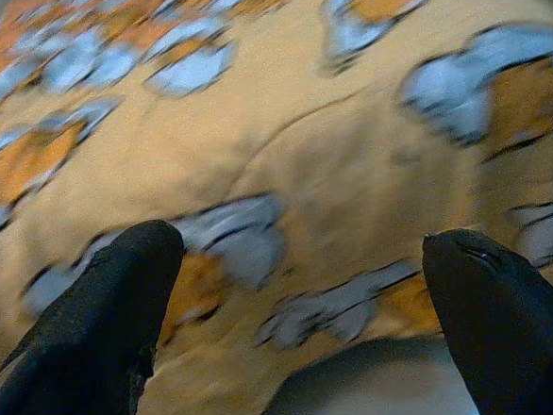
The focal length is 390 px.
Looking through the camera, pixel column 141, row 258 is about 77 mm away.
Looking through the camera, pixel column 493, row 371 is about 72 mm away.
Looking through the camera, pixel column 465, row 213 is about 484 mm away.
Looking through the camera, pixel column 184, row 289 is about 428 mm away.
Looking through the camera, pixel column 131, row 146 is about 434 mm away.
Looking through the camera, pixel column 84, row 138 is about 455 mm away.
